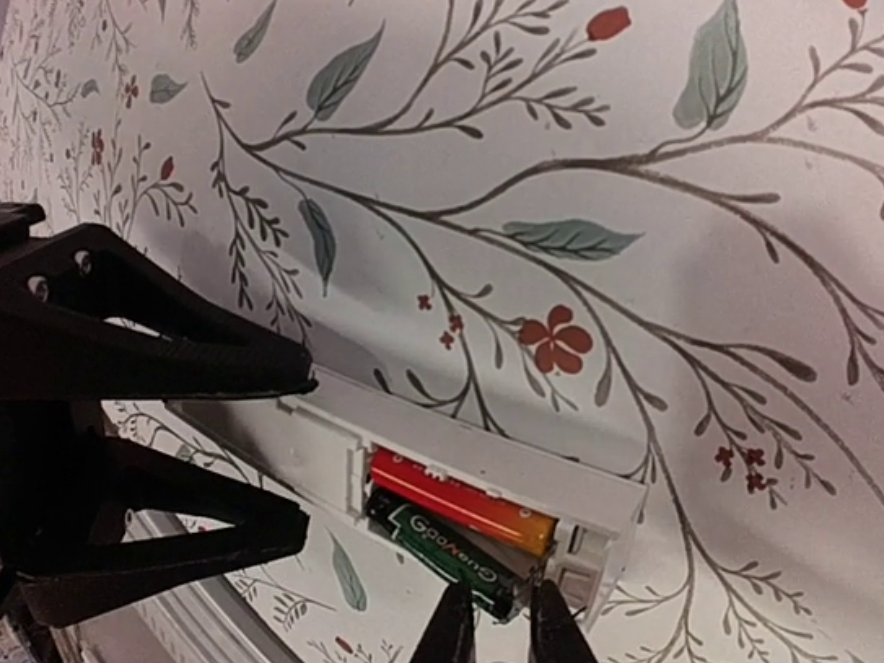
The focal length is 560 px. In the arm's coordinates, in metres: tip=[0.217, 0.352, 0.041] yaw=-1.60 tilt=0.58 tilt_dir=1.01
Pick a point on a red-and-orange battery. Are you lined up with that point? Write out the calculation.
Red-and-orange battery: at (502, 520)
Going straight down, the gripper lands at: (528, 570)
Offset right in the image ≈ -0.006 m
Offset up in the image ≈ 0.010 m
Image right, in the arm's axes = (cos(yaw), sin(yaw)) = (cos(-1.60), sin(-1.60)) = (-0.029, -1.000)
Image up, in the arm's axes = (-sin(yaw), cos(yaw)) = (1.000, -0.029)
Move = offset right × image right + offset up × image up = -0.006 × (-0.029, -1.000) + 0.010 × (1.000, -0.029) = (0.010, 0.006) m
New position = tip + move = (0.217, 0.352) + (0.010, 0.006) = (0.227, 0.358) m
Length of the move = √(0.010² + 0.006²) = 0.012 m
Lined up (within 0.02 m)? 0.012 < 0.02, so yes
